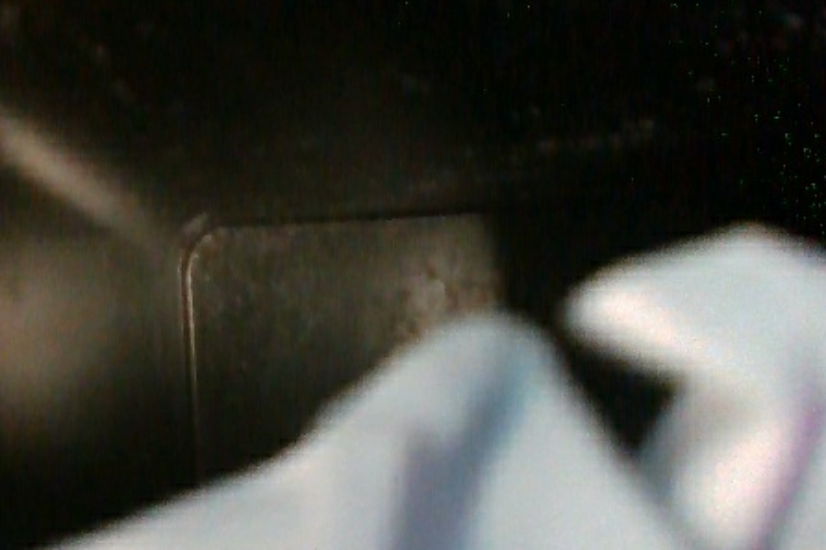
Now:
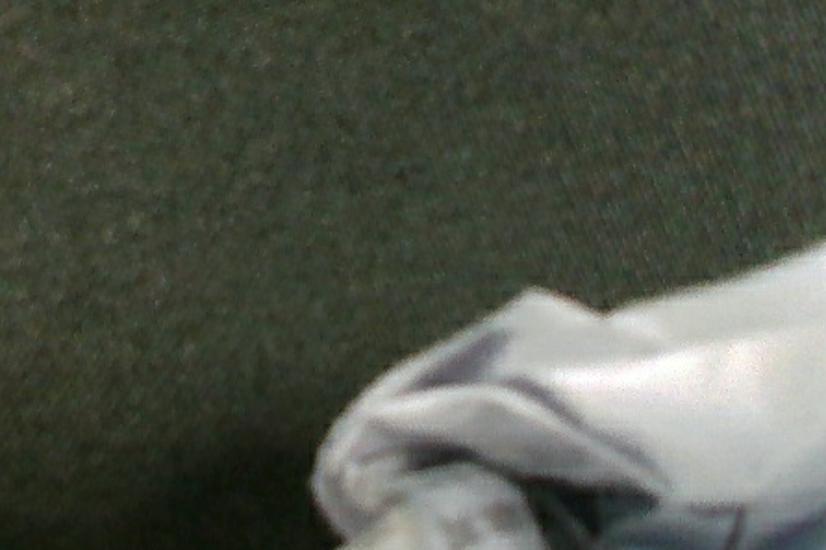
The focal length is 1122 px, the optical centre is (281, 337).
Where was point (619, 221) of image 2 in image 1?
out of view
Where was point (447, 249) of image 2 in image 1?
out of view
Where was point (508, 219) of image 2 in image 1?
out of view
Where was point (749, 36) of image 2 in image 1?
out of view
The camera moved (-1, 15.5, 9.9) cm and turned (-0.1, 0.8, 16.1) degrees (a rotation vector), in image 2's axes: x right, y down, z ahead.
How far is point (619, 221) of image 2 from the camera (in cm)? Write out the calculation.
Match in image 1: out of view, so can't triangulate
Depth by eye ≈ 8.8 cm
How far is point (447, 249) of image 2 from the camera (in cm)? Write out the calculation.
Match in image 1: out of view, so can't triangulate
Depth by eye ≈ 8.8 cm
